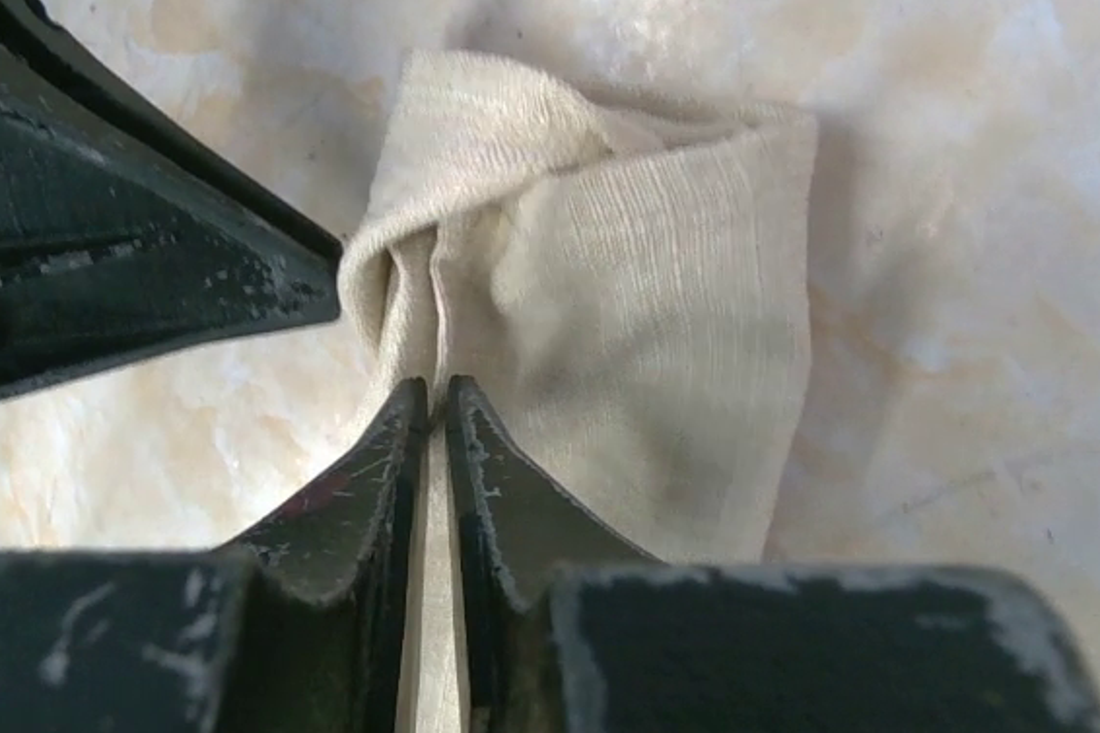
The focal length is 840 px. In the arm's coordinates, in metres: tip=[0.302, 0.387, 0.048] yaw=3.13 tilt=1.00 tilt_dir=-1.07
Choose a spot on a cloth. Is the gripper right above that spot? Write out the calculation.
Cloth: at (572, 267)
Where the gripper would land: (533, 372)
Offset right in the image ≈ 0.022 m
Offset up in the image ≈ 0.022 m
Image right, in the arm's axes = (cos(yaw), sin(yaw)) = (cos(3.13), sin(3.13)) = (-1.000, 0.012)
Image up, in the arm's axes = (-sin(yaw), cos(yaw)) = (-0.012, -1.000)
Move = offset right × image right + offset up × image up = 0.022 × (-1.000, 0.012) + 0.022 × (-0.012, -1.000) = (-0.022, -0.022) m
Target = tip + move = (0.302, 0.387) + (-0.022, -0.022) = (0.280, 0.365) m
Distance to move = √((-0.022)² + (-0.022)²) = 0.031 m
Lined up (within 0.02 m)? 0.031 ≥ 0.02, so no
